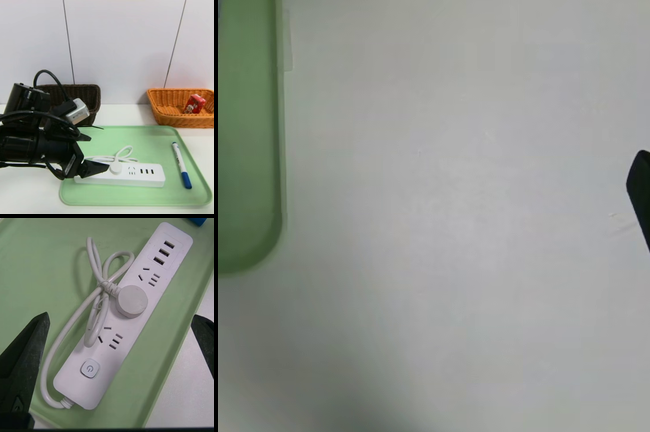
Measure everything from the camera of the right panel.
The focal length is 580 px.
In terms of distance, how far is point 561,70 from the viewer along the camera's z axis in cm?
31.6

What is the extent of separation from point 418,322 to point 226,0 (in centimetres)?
20.9

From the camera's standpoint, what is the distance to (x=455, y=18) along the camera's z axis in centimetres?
29.5

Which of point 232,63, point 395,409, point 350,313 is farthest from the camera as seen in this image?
point 395,409

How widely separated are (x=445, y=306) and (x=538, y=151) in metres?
0.106

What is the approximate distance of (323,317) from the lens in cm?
33.7

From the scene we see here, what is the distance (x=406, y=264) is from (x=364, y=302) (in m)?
0.034

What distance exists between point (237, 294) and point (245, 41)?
0.141 metres

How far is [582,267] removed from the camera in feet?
1.174

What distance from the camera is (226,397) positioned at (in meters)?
0.343

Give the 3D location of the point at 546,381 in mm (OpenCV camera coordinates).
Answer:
(69, 104, 380)

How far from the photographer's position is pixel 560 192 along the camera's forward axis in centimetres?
33.9

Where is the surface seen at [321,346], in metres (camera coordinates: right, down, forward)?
(-0.068, 0.078, 0.343)

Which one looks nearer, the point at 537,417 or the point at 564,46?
the point at 564,46

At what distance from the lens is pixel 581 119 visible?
0.327 metres

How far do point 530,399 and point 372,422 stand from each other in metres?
0.102

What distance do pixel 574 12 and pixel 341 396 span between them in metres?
0.259

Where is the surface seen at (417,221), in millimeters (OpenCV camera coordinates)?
(-10, 3, 328)

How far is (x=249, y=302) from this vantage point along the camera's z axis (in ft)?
1.066

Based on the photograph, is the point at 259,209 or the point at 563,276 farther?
the point at 563,276

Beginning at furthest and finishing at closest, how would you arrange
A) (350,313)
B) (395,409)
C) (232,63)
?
(395,409), (350,313), (232,63)

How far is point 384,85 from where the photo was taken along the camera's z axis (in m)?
0.299

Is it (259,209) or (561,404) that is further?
(561,404)
